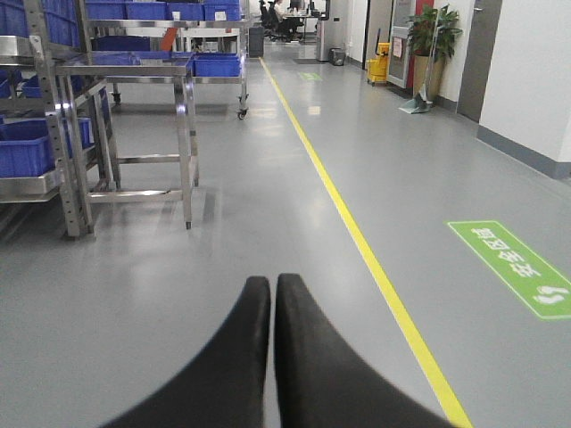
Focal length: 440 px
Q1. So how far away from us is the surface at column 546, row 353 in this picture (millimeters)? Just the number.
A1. 1422

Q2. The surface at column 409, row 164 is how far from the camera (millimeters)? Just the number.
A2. 3098

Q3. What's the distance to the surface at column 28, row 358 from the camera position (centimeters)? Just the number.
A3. 137.1

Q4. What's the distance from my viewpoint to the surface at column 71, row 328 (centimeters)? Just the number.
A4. 150.2

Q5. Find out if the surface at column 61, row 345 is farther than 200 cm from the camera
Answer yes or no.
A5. no

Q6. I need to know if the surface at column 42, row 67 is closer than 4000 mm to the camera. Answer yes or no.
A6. yes

